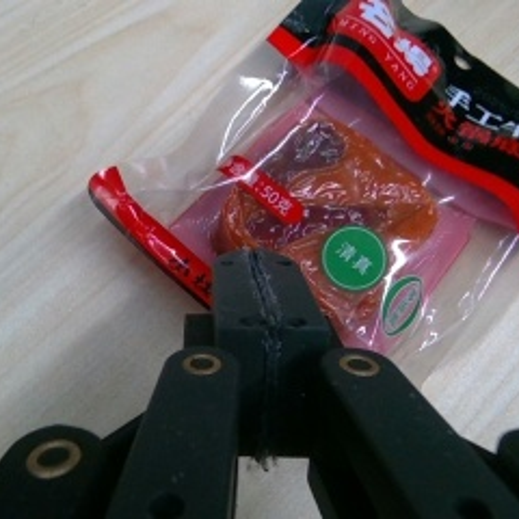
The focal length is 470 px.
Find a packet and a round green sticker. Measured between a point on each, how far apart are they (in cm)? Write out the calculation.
Packet: pixel (370, 161), depth ≈ 14.5 cm
Round green sticker: pixel (353, 256), depth ≈ 13.1 cm
Difference in the image plane ≈ 3.1 cm
Depth difference = 14.5 - 13.1 = 1.4 cm
Distance = sqrt(difference in the image plane^2 + depth difference^2) = sqrt(3.1^2 + 1.4^2) = 3.4 cm
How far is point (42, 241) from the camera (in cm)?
14.8
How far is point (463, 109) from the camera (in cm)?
16.1
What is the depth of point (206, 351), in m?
0.07
